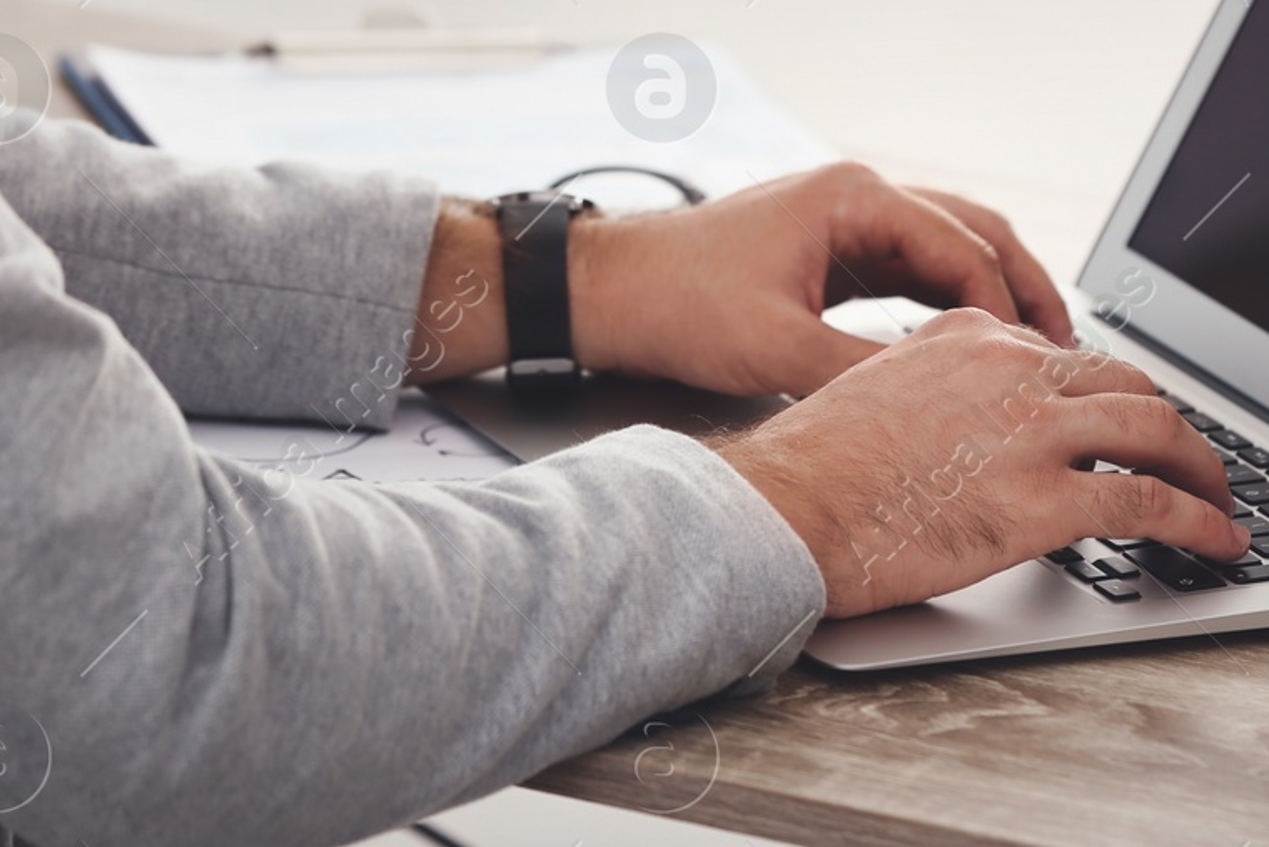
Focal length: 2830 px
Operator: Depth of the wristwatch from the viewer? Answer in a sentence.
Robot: From the lens, the wristwatch is about 99.6 cm away.
